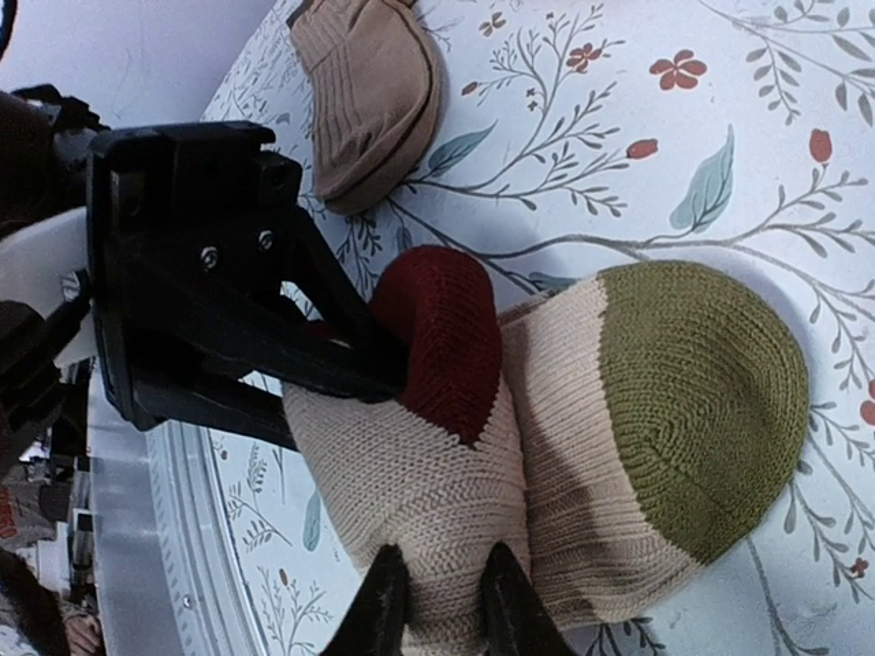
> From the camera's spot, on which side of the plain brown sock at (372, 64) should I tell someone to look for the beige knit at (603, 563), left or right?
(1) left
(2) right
2
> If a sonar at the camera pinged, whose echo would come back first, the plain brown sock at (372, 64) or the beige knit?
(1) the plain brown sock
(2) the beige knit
2
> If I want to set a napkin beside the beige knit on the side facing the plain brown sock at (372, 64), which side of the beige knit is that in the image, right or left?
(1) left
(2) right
1
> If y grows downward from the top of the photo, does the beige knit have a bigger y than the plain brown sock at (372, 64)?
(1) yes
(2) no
1
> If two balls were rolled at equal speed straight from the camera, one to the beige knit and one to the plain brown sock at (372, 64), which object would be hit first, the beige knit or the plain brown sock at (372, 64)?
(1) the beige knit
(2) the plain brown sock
1
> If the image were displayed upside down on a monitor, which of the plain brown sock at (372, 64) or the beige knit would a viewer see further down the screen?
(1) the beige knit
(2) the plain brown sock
2
